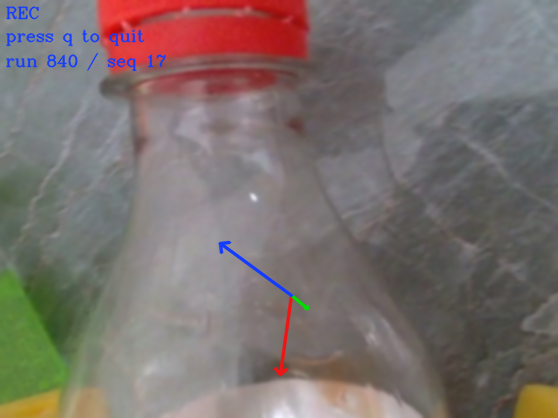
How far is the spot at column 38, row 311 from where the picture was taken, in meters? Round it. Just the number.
0.14
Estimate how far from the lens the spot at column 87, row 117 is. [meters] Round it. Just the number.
0.12
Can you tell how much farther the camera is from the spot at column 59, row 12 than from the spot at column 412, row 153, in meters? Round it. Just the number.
0.03
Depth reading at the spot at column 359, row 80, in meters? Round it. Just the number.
0.10
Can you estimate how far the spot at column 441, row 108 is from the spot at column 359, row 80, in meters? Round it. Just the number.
0.02
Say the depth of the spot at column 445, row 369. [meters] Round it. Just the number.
0.09
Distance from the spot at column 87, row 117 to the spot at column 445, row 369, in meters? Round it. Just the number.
0.11
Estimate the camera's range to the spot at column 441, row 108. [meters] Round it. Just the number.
0.09
